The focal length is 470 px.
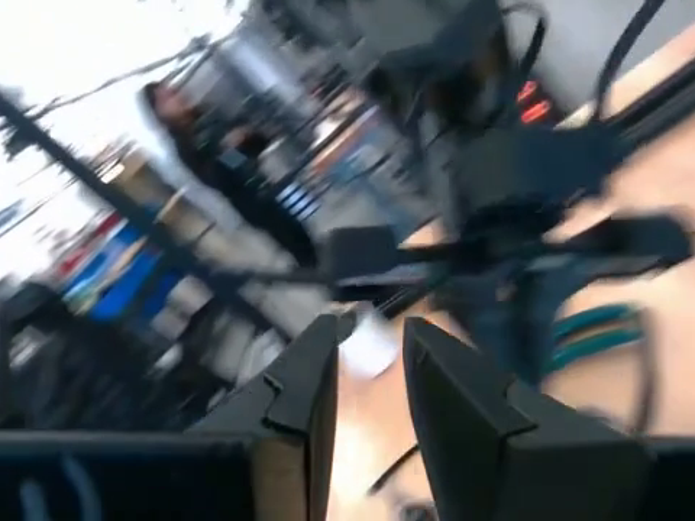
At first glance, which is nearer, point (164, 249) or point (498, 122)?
point (498, 122)

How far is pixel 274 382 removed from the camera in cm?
7.1

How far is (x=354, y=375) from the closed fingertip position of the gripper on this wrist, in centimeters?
59.5

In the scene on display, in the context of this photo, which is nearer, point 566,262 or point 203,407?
point 566,262

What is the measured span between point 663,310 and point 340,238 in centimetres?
33.8

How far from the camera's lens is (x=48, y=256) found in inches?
167.87

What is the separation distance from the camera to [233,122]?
7.541ft

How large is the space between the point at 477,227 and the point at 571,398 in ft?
0.880

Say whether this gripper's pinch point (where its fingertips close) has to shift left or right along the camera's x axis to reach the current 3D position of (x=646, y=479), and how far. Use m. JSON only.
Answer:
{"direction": "right", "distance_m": 0.017}

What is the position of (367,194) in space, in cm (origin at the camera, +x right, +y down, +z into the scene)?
(7.9, -27.6, 197.0)

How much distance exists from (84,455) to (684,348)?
45.2 centimetres

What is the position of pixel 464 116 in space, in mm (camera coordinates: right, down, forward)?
(62, -76, 250)

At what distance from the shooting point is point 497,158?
8.14 inches

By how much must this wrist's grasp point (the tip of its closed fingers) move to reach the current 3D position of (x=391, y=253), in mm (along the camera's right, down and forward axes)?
(14, -21, 118)

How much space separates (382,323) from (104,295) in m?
3.172

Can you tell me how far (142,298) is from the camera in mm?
3514

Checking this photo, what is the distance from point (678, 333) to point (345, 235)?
0.325m

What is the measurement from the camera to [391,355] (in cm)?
64.0

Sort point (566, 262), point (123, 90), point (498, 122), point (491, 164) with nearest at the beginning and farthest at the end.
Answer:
1. point (491, 164)
2. point (566, 262)
3. point (498, 122)
4. point (123, 90)

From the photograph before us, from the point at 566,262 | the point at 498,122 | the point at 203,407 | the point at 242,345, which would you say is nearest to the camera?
the point at 566,262

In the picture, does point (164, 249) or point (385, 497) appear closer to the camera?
point (385, 497)

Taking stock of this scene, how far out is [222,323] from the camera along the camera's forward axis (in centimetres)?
366.7

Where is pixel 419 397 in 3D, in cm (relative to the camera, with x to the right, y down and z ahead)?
(1.4, 2.8, 9.6)

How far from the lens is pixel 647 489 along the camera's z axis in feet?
0.126

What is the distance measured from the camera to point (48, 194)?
423.7 centimetres

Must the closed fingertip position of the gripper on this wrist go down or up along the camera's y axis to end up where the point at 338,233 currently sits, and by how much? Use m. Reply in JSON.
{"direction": "up", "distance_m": 0.031}

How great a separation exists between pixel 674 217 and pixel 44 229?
5005mm
